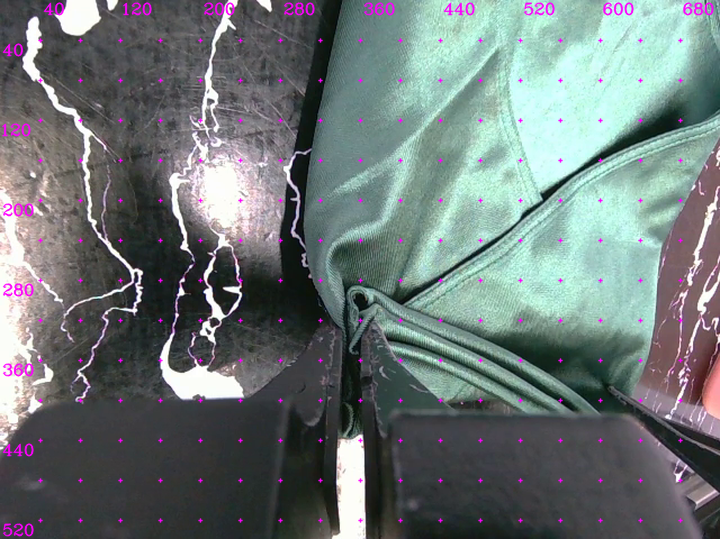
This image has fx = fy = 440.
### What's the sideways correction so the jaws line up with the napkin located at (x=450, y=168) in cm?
Right: 3.6 cm

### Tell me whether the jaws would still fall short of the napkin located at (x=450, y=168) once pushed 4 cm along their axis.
Yes

